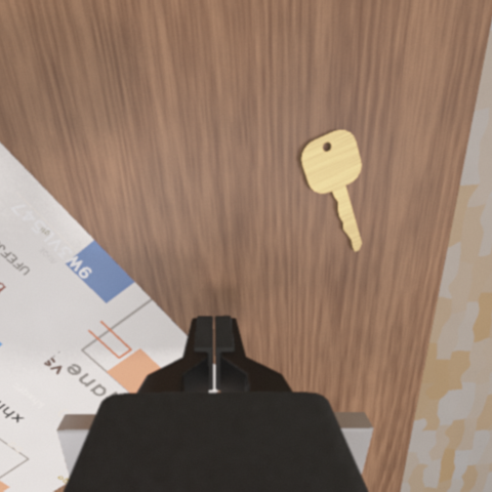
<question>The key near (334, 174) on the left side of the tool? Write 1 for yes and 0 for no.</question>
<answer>0</answer>
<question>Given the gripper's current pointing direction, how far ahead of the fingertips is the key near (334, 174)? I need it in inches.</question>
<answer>Roughly 0.8 in.</answer>
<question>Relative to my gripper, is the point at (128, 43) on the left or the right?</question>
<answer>The point at (128, 43)? left.</answer>
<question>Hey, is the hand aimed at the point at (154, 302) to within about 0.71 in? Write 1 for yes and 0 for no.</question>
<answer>0</answer>
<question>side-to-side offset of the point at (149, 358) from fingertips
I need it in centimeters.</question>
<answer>Best guess: 3.7 cm to the left.</answer>
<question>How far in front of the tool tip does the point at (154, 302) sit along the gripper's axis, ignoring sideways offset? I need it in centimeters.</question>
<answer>2.1 cm from the fingertips.</answer>
